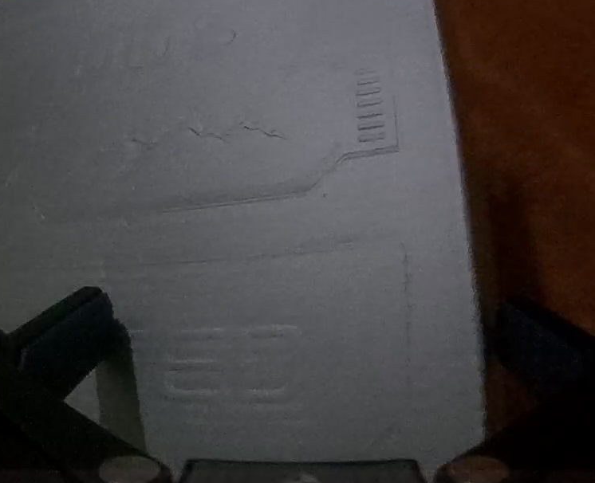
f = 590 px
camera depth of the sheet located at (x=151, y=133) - 0.15 meters.
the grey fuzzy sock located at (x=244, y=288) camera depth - Not in this picture.
